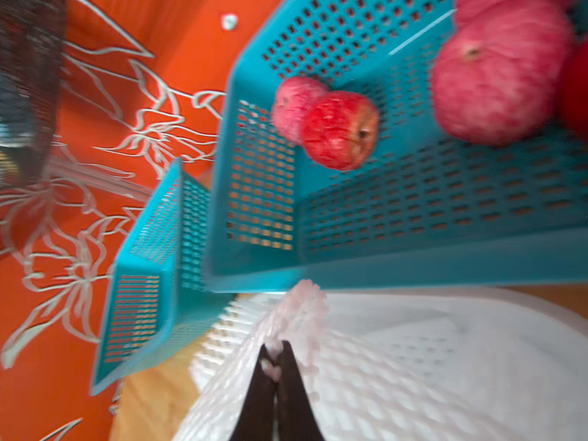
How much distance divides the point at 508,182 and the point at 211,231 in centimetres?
23.3

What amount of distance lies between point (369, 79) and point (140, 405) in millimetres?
690

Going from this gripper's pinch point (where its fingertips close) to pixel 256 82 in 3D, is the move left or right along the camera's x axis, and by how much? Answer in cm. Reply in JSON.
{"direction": "left", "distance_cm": 4.2}

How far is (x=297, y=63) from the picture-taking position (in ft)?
0.941

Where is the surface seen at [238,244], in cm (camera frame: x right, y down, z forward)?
(-5.7, 2.2, 24.8)

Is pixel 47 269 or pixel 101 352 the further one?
pixel 47 269

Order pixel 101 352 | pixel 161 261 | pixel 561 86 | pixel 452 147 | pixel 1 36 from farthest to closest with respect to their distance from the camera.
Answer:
pixel 161 261
pixel 101 352
pixel 1 36
pixel 452 147
pixel 561 86

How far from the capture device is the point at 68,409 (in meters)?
0.574

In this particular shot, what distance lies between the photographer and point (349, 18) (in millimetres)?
241

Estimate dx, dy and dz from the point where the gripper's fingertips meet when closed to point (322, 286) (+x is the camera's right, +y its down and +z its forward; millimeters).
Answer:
(20, -17, 34)

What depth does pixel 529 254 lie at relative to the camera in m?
0.080

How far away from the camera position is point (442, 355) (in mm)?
172

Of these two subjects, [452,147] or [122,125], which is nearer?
[452,147]

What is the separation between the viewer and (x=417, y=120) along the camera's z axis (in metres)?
0.227

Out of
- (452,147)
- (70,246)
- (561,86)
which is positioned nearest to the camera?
(561,86)

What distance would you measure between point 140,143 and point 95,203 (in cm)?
29.5

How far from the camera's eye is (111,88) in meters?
0.380

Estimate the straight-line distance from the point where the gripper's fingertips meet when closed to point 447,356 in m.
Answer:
0.132

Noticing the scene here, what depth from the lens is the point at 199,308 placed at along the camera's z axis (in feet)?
0.970

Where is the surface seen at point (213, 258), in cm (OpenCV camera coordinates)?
(-7.6, 3.3, 22.7)

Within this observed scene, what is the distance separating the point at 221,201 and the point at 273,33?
0.582 feet

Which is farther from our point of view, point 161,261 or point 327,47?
point 161,261

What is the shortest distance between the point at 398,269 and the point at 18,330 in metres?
0.832

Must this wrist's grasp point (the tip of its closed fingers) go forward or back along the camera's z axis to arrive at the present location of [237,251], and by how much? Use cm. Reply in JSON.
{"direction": "forward", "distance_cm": 14.9}

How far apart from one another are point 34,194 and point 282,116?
716mm

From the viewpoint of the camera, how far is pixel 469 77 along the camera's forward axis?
0.143 meters

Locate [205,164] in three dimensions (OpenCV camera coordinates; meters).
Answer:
(-0.218, -0.127, 0.584)
